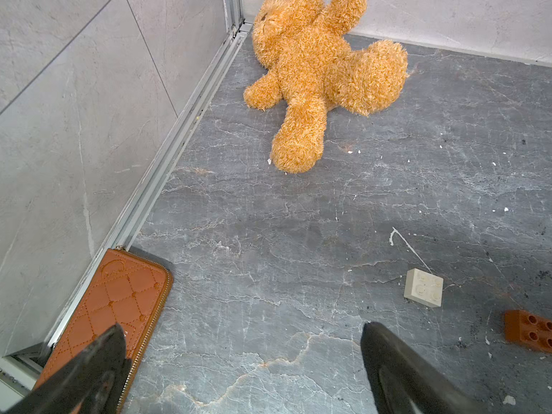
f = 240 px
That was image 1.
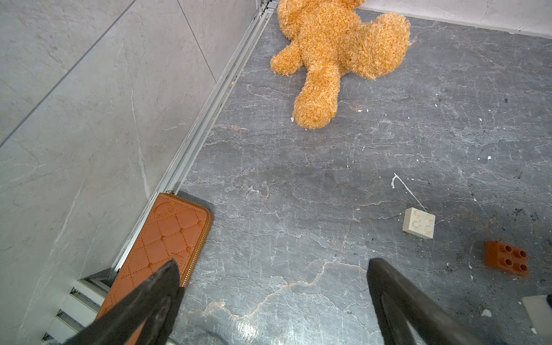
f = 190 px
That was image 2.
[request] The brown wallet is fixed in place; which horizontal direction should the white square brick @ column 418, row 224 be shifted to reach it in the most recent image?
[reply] left
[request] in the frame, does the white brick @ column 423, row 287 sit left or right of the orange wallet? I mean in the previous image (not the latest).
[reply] right
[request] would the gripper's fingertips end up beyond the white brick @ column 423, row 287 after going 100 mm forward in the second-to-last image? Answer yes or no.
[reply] No.
